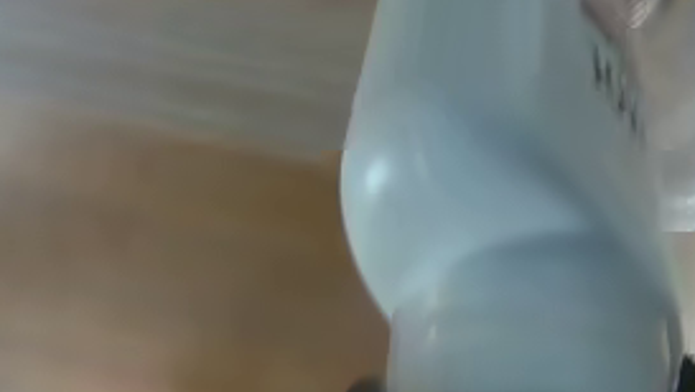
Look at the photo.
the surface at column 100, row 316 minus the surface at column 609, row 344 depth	30.6 cm
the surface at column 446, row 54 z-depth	9.4 cm
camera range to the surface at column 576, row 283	8.1 cm
